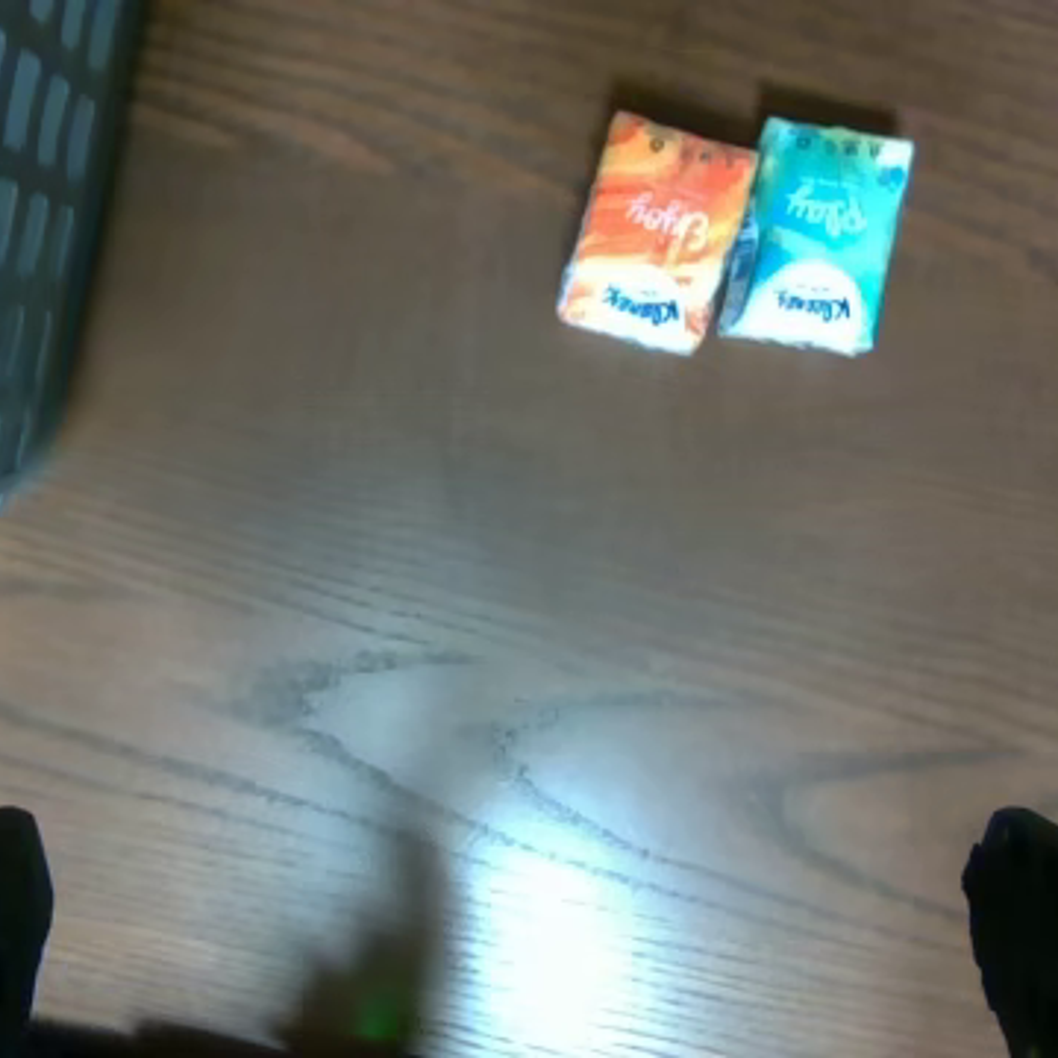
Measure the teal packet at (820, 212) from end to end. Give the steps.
Actual span ≈ 7.3 cm
Opposite edges: (793, 344), (837, 130)
Apparent span = √((837 − 793)² + (344 − 130)²) = 218 px
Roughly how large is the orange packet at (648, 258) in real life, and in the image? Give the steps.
Actual span ≈ 7.3 cm
Opposite edges: (624, 338), (688, 133)
Apparent span = √((688 − 624)² + (338 − 133)²) = 215 px
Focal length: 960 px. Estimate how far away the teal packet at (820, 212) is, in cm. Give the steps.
Distance = focal length × actual span / apparent span = 960 × 7.3 / 218 = 32.1 cm
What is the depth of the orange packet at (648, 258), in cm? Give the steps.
Distance = focal length × actual span / apparent span = 960 × 7.3 / 215 = 32.6 cm
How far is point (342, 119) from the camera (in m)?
0.362
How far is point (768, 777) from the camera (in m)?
0.387
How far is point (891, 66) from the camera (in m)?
0.350
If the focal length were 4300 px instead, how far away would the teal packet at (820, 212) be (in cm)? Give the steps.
Distance = focal length × actual span / apparent span = 4300 × 7.3 / 218 = 144.0 cm
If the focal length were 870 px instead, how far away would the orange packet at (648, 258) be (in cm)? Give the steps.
Distance = focal length × actual span / apparent span = 870 × 7.3 / 215 = 29.5 cm
